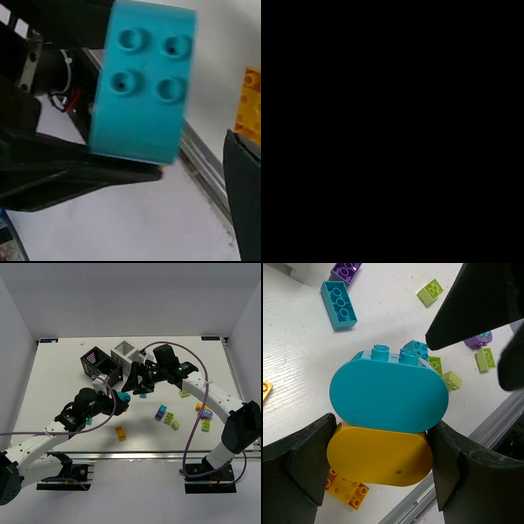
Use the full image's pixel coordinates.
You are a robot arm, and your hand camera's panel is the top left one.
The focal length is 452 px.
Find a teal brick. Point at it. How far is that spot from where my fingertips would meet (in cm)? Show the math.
Where the fingertips would meet: pixel (106, 140), depth ~ 14.9 cm
Teal brick: pixel (142, 84), depth ~ 16.4 cm
Forward = object depth - fingertip depth = 16.4 - 14.9 = 1.5 cm
Right of the fingertips ~ 1.3 cm
Down from the fingertips ~ -1.9 cm
Straight-line distance = sqrt(forward**2 + right**2 + down**2) = sqrt(1.5**2 + 1.3**2 + (-1.9)**2) = 2.7 cm
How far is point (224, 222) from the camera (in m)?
0.417
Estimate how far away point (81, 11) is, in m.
0.213
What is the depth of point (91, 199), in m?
0.600
